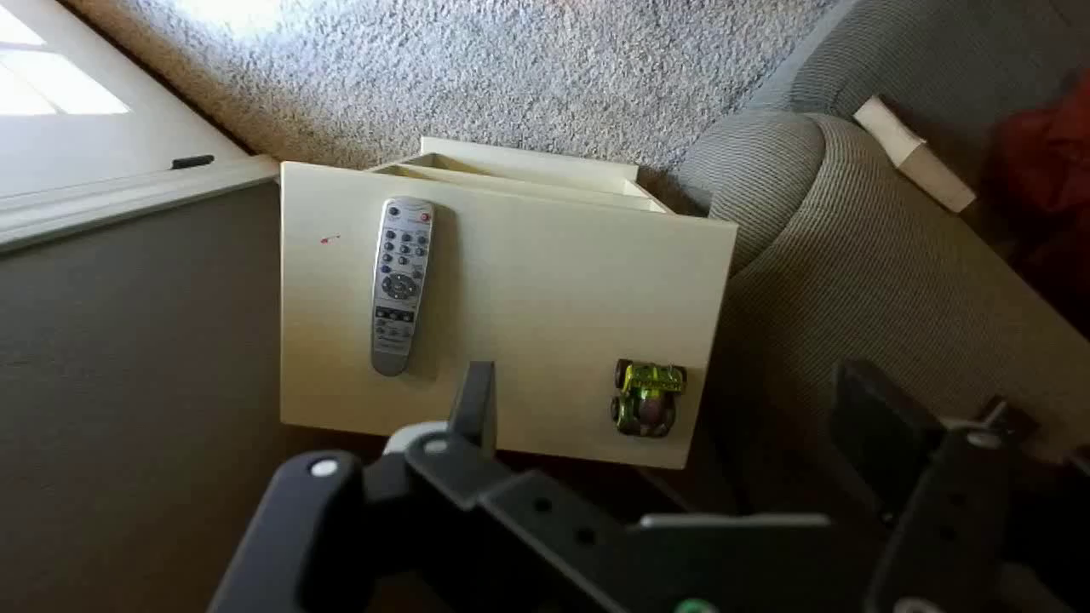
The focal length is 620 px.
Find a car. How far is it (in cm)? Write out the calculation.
Pixel: (649, 381)
Edges: (642, 436), (652, 363)
Apparent size = √((652 − 642)² + (436 − 363)²) = 74 px
True size ≈ 7.3 cm
Distance from the camera = focal length × true size / apparent size = 620 × 7.3 / 74 = 61.2 cm
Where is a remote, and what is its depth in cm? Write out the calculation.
Pixel: (403, 252)
Edges: (386, 374), (411, 197)
Apparent size = √((411 − 386)² + (374 − 197)²) = 179 px
True size ≈ 16.7 cm
Distance from the camera = focal length × true size / apparent size = 620 × 16.7 / 179 = 57.8 cm
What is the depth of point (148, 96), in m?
1.182
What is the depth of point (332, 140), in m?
1.320
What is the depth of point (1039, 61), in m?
0.786
